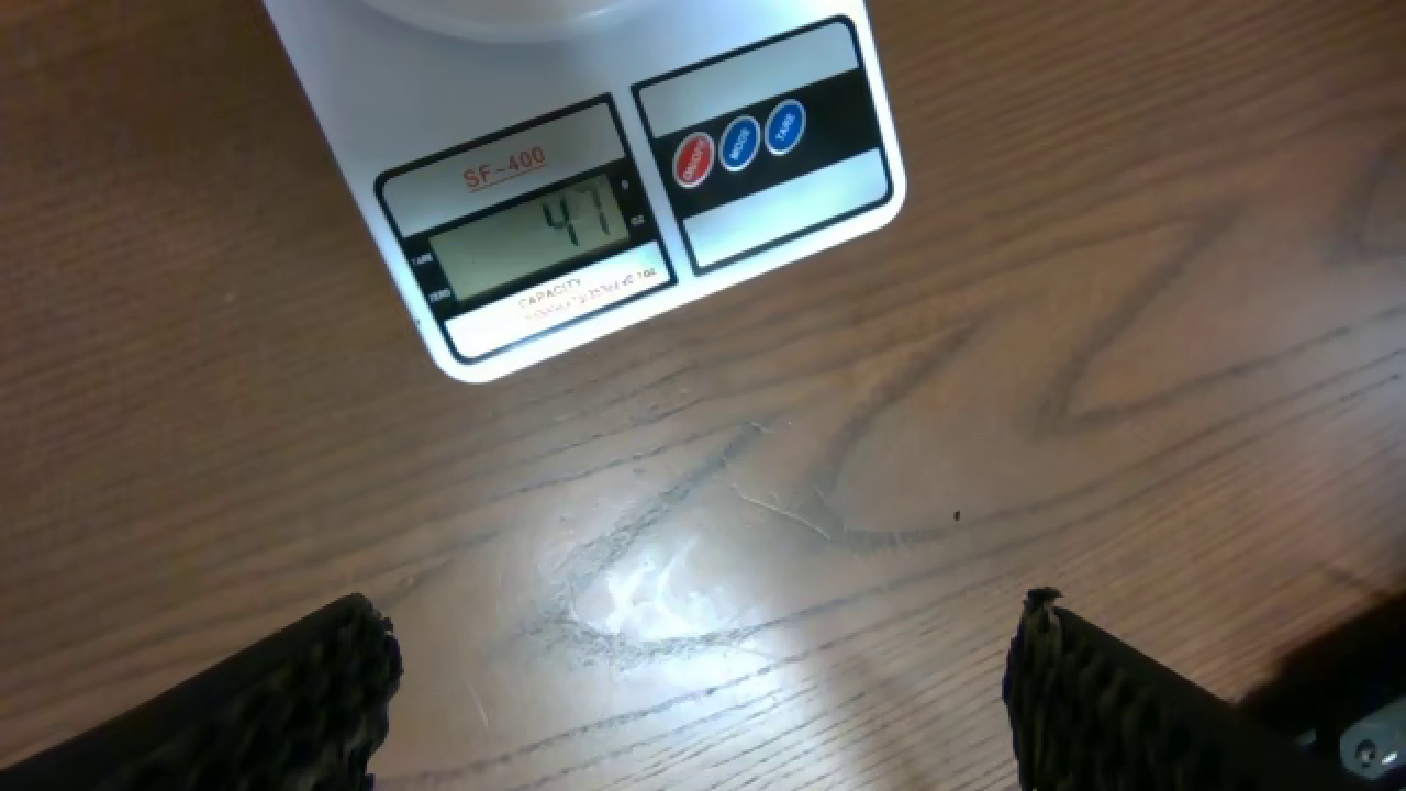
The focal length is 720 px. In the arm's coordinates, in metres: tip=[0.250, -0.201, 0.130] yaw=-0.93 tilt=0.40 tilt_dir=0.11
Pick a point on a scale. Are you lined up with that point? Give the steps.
Scale: pixel (770, 154)
Spot straight below the gripper: (613, 453)
Gap right in the picture ≈ 0.044 m
Gap up in the picture ≈ 0.091 m
Picture right, in the arm's axes = (cos(yaw), sin(yaw)) = (cos(-0.93), sin(-0.93)) = (0.598, -0.802)
Picture up, in the arm's axes = (-sin(yaw), cos(yaw)) = (0.802, 0.598)
Move = gap right × picture right + gap up × picture up = 0.044 × (0.598, -0.802) + 0.091 × (0.802, 0.598) = (0.099, 0.019) m
New position = tip + move = (0.250, -0.201) + (0.099, 0.019) = (0.349, -0.182) m
Distance to move = √(0.099² + 0.019²) = 0.101 m
Lined up (within 0.02 m)? 0.101 ≥ 0.02, so no
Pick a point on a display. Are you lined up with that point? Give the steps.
Display: pixel (552, 227)
Spot straight below the gripper: (613, 453)
Gap right in the picture ≈ -0.018 m
Gap up in the picture ≈ 0.068 m
Picture right, in the arm's axes = (cos(yaw), sin(yaw)) = (cos(-0.93), sin(-0.93)) = (0.598, -0.802)
Picture up, in the arm's axes = (-sin(yaw), cos(yaw)) = (0.802, 0.598)
Move = gap right × picture right + gap up × picture up = -0.018 × (0.598, -0.802) + 0.068 × (0.802, 0.598) = (0.044, 0.055) m
New position = tip + move = (0.250, -0.201) + (0.044, 0.055) = (0.294, -0.146) m
Distance to move = √(0.044² + 0.055²) = 0.070 m
Lined up (within 0.02 m)? 0.070 ≥ 0.02, so no
